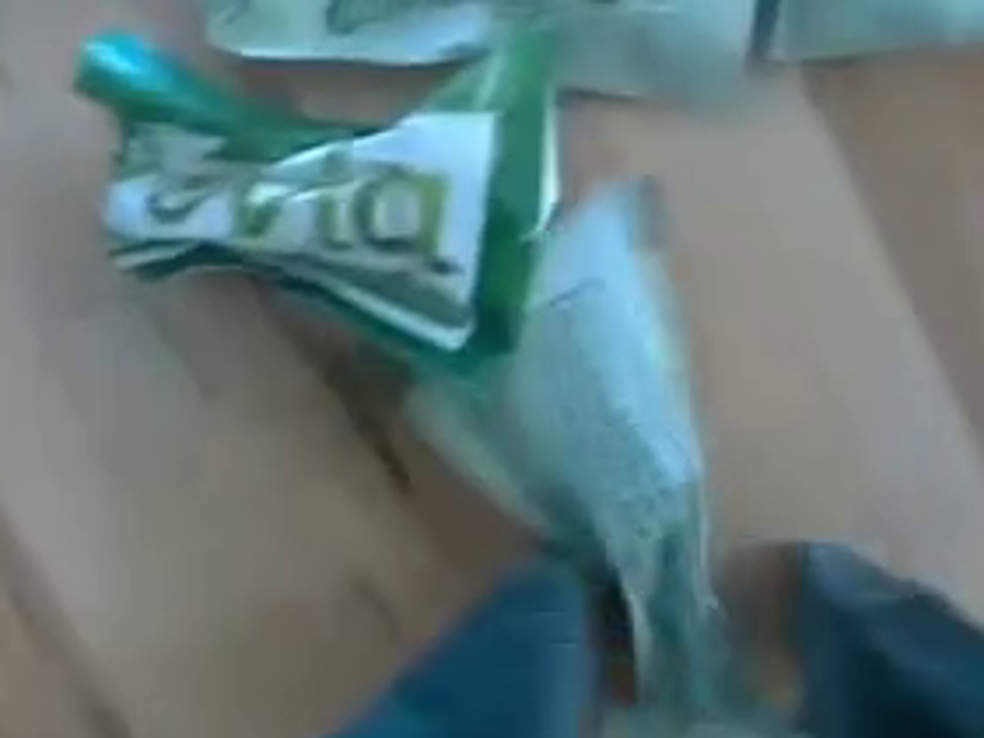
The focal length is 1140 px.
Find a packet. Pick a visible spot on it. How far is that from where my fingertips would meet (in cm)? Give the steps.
Where the fingertips would meet: at (708, 582), depth ≈ 10.9 cm
Packet: at (386, 215), depth ≈ 9.6 cm
Forward = object depth − fingertip depth = 9.6 − 10.9 = -1.3 cm
Right of the fingertips ≈ -2.8 cm
Down from the fingertips ≈ -3.3 cm
Straight-line distance = √(forward² + right² + down²) = √((-1.3)² + (-2.8)² + (-3.3)²) = 4.5 cm
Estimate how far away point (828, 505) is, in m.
0.11
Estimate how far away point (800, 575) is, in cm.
10.8
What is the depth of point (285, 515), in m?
0.11
